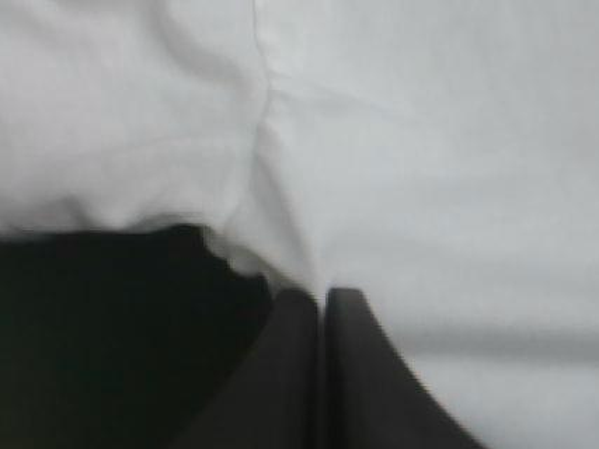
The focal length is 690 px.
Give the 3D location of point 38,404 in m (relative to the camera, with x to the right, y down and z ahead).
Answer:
(-0.064, 0.044, 0.179)

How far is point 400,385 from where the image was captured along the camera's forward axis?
0.286 feet

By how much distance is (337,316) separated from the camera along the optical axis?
0.346 ft

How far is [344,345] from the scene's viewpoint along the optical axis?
3.80 inches

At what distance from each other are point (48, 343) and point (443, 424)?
12.7 centimetres

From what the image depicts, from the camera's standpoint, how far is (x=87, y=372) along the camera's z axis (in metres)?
0.179

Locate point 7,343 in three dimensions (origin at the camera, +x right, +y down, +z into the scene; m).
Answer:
(-0.072, 0.029, 0.178)

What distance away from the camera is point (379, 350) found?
0.315 feet

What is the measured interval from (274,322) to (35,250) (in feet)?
0.322

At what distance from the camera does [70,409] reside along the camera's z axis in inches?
7.04

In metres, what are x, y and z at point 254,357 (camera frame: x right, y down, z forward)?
(-0.006, 0.017, 0.094)

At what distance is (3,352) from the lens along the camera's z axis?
0.178 meters

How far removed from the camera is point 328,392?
10.5 cm

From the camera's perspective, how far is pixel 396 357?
0.094 metres

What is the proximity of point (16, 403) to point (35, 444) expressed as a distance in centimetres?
1.1
